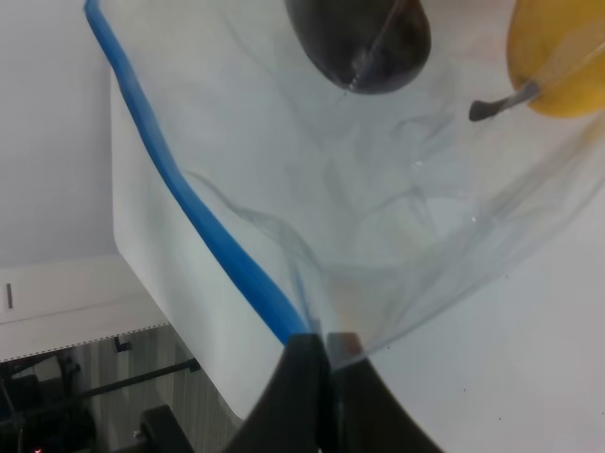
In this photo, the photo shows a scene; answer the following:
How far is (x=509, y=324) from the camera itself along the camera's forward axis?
10.18 inches

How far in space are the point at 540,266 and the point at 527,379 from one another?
52 millimetres

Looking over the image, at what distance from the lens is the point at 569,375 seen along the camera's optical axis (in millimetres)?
239

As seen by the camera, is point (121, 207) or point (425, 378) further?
point (121, 207)

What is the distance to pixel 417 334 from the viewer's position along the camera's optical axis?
303 millimetres

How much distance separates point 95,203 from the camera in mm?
839

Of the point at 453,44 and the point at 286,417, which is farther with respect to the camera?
the point at 453,44

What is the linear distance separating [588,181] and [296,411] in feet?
0.591

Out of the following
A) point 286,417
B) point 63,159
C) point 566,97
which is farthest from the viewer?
point 63,159

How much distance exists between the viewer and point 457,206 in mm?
275

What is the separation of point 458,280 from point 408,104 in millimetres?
92

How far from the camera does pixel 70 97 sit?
71.6cm

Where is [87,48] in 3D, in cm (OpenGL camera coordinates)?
(-25.6, 21.1, -68.6)

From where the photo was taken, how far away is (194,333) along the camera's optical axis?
621 millimetres

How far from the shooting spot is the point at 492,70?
25.1cm

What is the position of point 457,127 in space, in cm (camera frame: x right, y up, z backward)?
(7.1, 4.7, -27.1)

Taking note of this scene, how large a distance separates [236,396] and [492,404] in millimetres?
331
